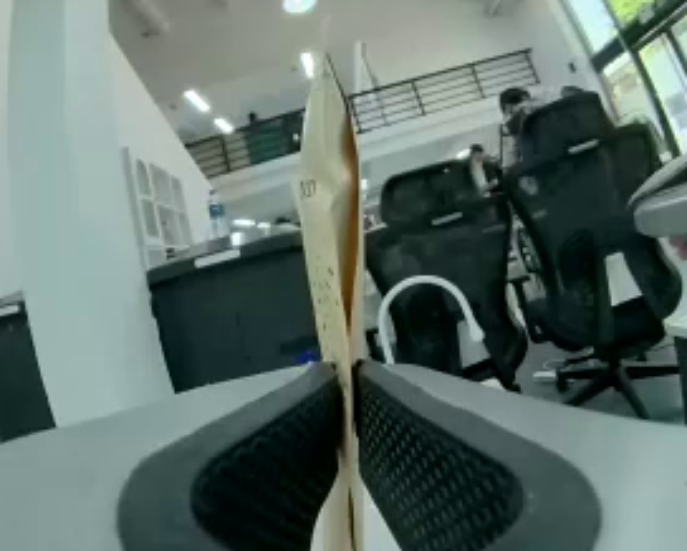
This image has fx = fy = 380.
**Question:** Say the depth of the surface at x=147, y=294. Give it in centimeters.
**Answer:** 101.6 cm

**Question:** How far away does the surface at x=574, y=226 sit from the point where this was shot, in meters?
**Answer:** 1.098 m

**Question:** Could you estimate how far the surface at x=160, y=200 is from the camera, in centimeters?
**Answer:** 247.1 cm

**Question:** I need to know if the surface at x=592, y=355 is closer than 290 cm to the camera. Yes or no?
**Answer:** yes

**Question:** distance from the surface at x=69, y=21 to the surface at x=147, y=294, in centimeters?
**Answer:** 79.5 cm

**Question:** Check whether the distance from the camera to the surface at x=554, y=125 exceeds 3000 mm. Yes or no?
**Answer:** no

